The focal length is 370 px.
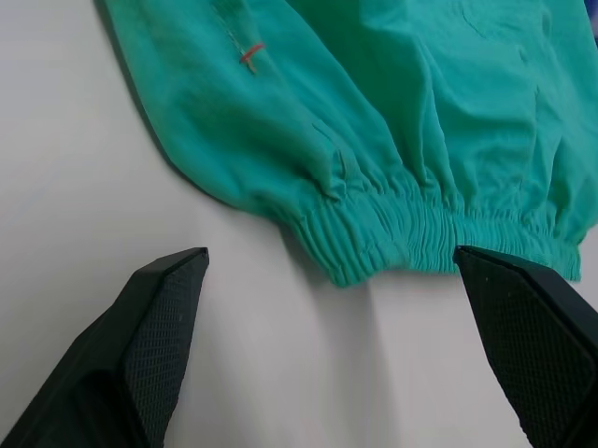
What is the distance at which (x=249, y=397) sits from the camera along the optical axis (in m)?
0.11

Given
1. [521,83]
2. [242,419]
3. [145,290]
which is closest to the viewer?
[145,290]

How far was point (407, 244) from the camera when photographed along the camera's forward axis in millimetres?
129

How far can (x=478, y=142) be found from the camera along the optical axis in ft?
0.54

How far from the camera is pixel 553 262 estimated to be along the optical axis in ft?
0.66

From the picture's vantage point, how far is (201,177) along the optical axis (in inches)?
4.10

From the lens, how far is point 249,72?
103mm

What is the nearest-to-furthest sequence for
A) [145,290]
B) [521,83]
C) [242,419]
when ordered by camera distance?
[145,290] < [242,419] < [521,83]

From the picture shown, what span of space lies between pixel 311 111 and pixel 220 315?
0.07 metres

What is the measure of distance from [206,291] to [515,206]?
0.15 metres

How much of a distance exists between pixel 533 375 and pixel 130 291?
0.256 ft

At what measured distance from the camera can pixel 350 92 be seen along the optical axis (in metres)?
0.13

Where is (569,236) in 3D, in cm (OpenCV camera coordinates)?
(16.5, 0.8, 22.0)

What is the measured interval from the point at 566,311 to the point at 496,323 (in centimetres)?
2.1

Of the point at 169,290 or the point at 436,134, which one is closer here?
the point at 169,290

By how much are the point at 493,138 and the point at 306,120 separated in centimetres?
10.4

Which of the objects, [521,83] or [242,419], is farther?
[521,83]

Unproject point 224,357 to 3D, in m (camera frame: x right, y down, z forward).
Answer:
(-0.020, 0.038, 0.104)

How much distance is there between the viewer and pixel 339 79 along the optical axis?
12.4 cm

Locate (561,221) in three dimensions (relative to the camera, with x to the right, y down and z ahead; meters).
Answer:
(0.156, -0.001, 0.215)

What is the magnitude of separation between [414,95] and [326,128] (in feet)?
0.13

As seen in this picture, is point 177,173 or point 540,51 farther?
point 540,51

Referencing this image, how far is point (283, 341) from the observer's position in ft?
0.38
